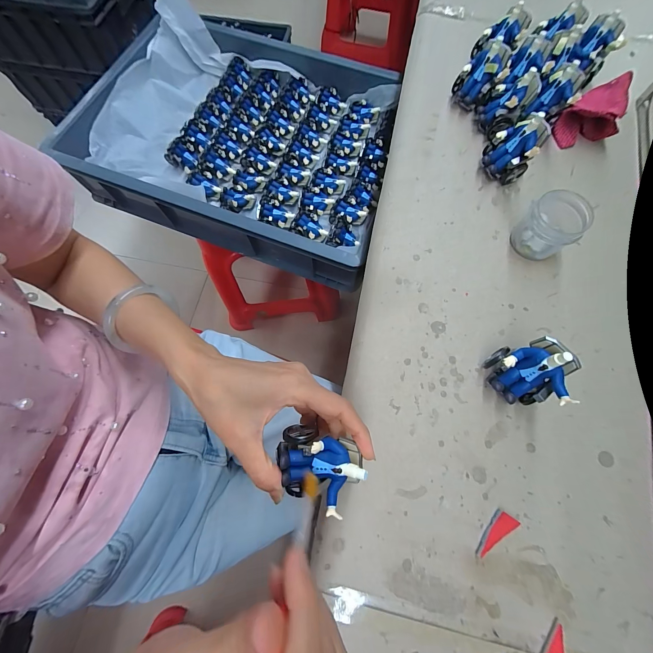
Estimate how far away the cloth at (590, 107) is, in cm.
35.3
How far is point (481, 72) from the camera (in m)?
0.34
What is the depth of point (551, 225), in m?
0.28
